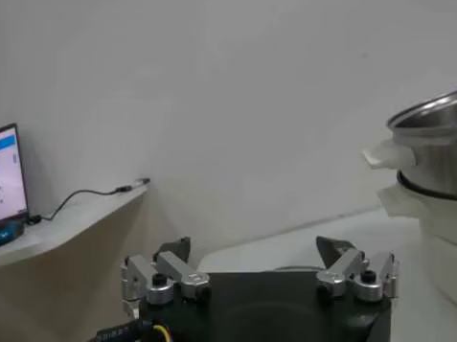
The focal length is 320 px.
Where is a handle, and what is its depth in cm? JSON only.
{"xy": [391, 156], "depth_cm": 34.0}
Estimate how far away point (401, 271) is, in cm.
45.4
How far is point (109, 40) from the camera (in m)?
0.708
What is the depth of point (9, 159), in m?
0.767
